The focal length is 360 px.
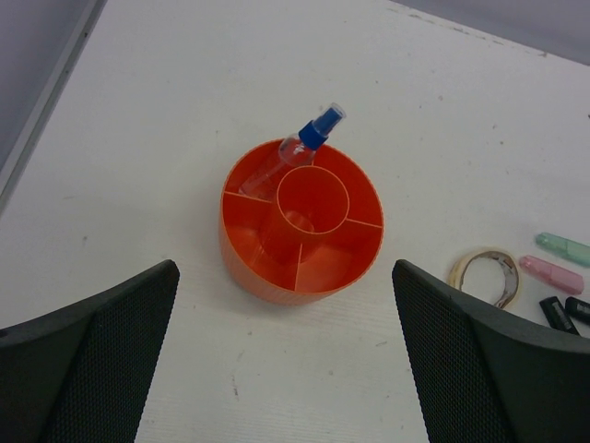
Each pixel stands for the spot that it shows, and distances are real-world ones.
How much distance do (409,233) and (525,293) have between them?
165 mm

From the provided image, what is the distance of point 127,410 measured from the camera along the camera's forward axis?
0.352 ft

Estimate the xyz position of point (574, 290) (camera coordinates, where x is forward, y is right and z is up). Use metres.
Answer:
(0.447, 0.345, -0.083)

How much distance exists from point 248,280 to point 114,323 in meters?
0.218

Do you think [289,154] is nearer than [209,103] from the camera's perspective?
Yes

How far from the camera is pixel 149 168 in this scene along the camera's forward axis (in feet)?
1.305

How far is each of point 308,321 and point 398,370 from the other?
0.110 meters

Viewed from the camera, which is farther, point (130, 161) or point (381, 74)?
point (381, 74)

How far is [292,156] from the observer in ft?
1.057

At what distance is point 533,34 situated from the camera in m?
0.601

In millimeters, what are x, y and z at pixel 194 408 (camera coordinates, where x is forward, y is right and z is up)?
(333, -100, -172)

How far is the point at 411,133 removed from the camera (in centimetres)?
48.5

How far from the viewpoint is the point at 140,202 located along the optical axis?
0.384 m

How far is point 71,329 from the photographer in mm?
82

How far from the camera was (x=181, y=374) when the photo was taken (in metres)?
0.340

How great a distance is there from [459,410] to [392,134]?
0.430 metres

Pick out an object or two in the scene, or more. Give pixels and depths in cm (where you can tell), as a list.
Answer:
- bottle [310,138]: 31.1 cm
- orange tub [243,262]

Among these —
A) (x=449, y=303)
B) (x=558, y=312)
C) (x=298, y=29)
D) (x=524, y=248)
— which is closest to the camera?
(x=449, y=303)
